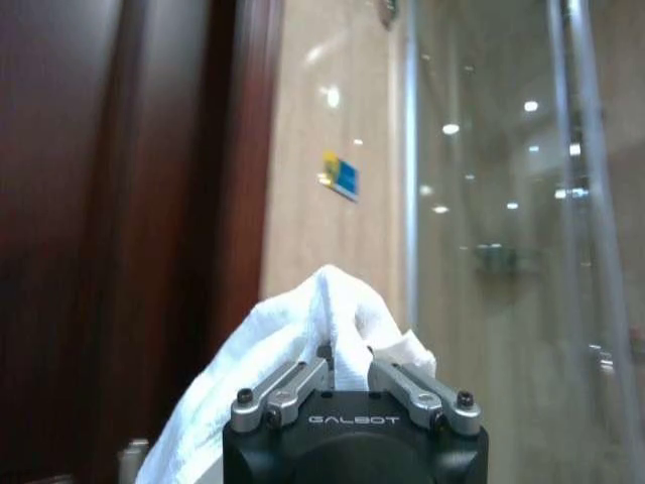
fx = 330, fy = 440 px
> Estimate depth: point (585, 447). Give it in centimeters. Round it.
64 centimeters.
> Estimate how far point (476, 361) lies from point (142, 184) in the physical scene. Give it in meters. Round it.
0.76 meters.
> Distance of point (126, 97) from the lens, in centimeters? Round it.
49 centimeters.
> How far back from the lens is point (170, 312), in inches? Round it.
20 inches.
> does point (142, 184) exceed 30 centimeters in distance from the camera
Yes.
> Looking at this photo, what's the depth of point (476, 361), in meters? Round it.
0.79 meters.
